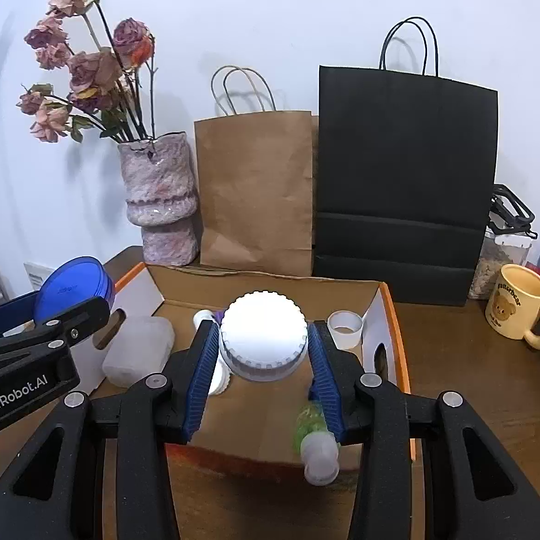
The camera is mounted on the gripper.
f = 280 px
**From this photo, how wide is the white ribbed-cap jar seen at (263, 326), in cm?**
~3.5 centimetres

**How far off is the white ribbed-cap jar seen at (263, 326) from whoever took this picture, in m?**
~0.115 metres

